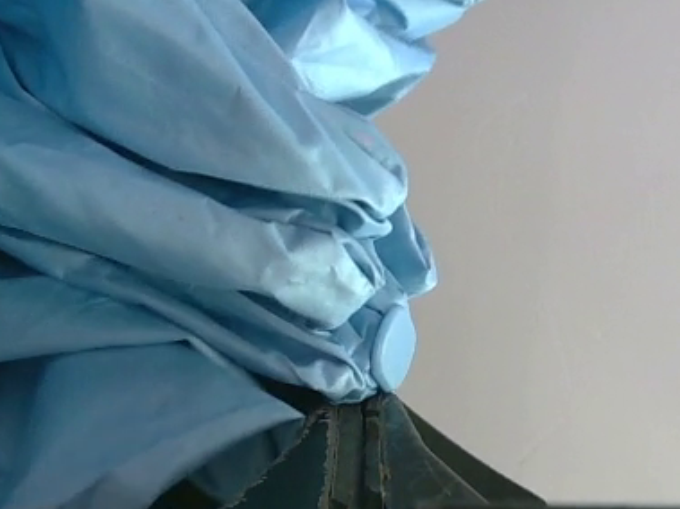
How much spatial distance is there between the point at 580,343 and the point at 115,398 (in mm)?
683

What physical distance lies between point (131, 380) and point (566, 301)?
0.679 meters

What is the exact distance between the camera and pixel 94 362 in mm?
142

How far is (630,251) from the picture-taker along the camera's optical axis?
74.5 centimetres

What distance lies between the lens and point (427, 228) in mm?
800

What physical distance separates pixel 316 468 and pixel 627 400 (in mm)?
720

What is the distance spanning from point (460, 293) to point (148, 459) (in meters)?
0.671

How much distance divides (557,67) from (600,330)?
11.66 inches

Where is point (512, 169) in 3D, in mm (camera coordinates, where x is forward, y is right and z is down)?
(786, 192, -94)

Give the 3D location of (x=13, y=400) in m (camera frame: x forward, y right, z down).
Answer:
(0.142, -0.065, 0.029)

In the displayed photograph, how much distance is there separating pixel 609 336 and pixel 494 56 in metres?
0.338

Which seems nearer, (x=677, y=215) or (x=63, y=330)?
(x=63, y=330)

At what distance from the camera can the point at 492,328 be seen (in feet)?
2.528

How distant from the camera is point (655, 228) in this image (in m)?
0.742

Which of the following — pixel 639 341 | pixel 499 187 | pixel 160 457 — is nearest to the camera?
pixel 160 457

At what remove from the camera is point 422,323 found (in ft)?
2.589

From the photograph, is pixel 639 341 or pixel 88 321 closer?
pixel 88 321

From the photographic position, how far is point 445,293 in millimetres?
787

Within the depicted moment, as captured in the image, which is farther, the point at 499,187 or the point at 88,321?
the point at 499,187

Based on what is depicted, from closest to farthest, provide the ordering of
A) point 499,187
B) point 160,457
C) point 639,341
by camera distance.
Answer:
point 160,457 < point 639,341 < point 499,187

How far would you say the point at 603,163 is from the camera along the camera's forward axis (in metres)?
0.763

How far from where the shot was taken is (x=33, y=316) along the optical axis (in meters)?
0.139

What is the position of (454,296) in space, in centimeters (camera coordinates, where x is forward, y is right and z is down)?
(78.4, 12.9, 4.8)
